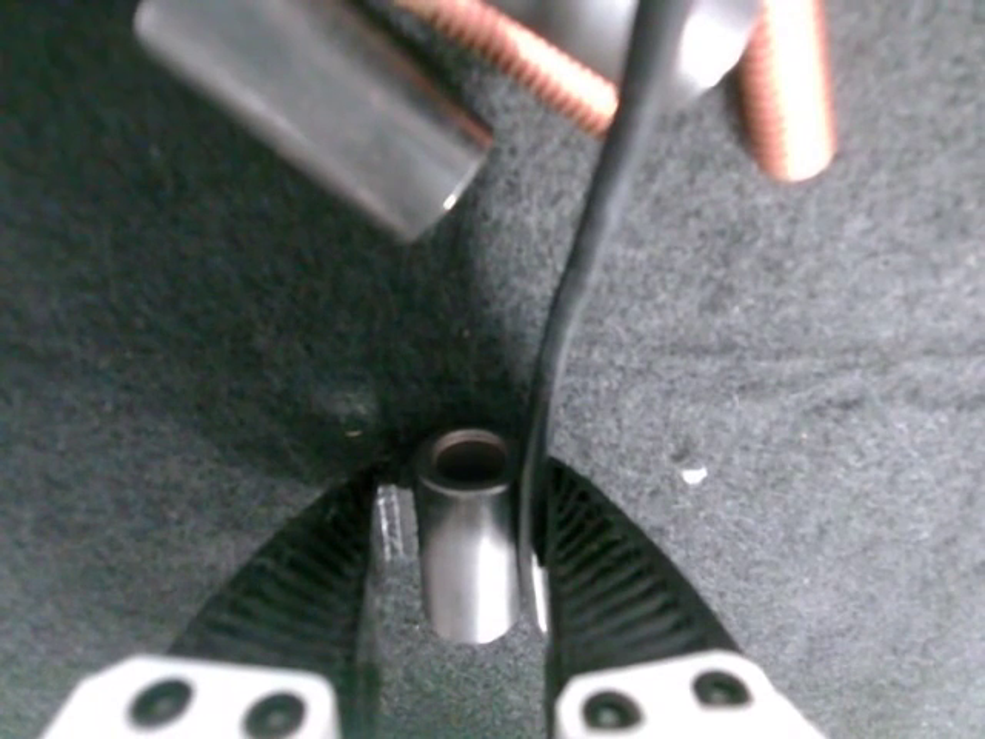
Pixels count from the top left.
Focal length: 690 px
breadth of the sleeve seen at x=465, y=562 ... 1.7 centimetres.
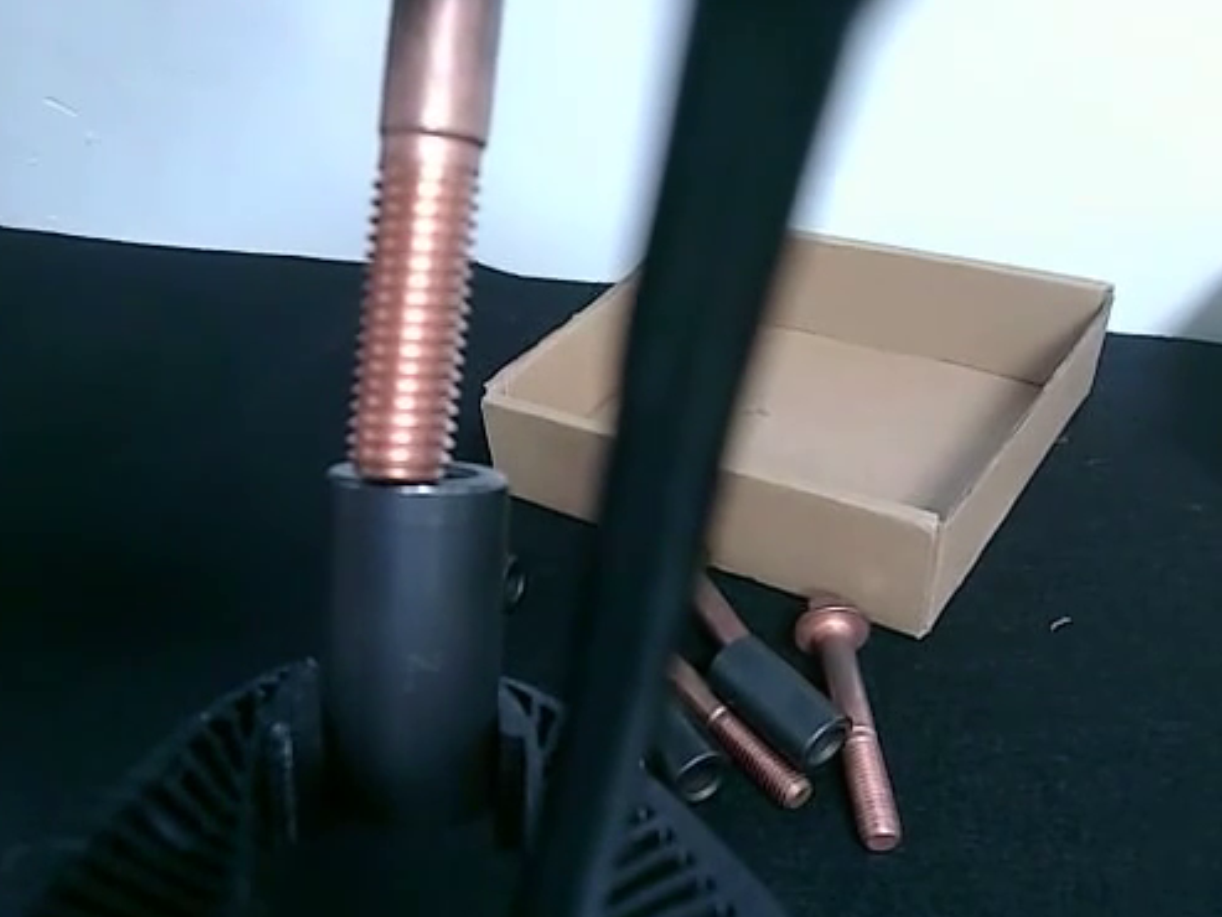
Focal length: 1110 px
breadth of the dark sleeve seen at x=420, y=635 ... 1.9 centimetres.
